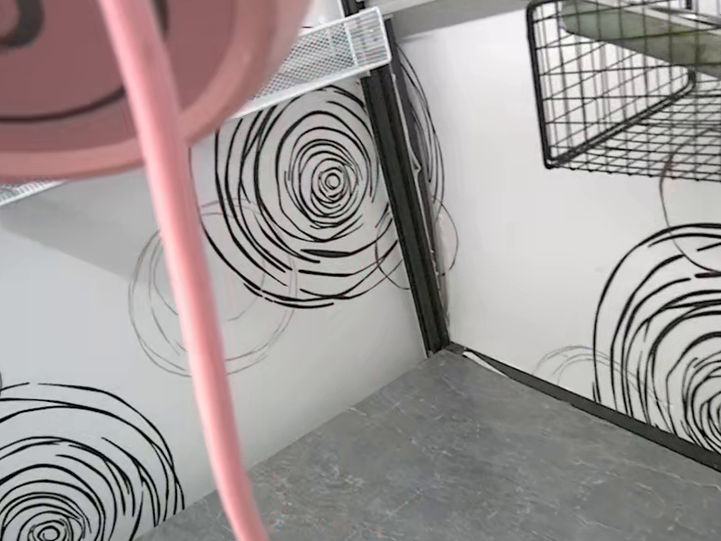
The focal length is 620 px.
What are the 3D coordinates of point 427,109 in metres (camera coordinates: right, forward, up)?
(0.087, 0.810, 0.183)

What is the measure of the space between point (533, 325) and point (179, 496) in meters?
0.483

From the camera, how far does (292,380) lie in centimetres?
81.8

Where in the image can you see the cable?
(201, 289)

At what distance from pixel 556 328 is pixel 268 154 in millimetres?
391

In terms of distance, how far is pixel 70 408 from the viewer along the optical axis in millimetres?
687

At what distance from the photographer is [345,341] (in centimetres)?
85.1

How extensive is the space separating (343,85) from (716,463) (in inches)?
22.71

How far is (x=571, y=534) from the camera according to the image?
1.644 ft

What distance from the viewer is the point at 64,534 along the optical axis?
2.284 ft

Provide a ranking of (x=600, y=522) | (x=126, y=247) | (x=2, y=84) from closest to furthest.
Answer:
(x=2, y=84)
(x=600, y=522)
(x=126, y=247)

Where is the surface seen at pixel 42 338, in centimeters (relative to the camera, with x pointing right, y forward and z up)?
(-33.0, 66.7, -7.1)

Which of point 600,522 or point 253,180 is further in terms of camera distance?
point 253,180

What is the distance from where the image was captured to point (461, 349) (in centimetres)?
89.0

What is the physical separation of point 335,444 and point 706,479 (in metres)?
0.393

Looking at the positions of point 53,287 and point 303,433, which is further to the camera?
point 303,433

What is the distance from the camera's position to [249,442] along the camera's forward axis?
798 millimetres

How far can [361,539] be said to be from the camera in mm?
567
